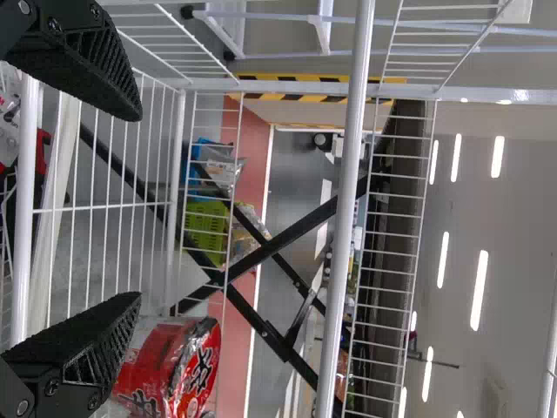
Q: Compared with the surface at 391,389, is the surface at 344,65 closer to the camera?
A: Nope
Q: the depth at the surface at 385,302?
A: Around 49.0 cm
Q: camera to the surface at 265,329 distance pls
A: Around 69.8 cm
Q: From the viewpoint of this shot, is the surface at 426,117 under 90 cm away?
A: Yep
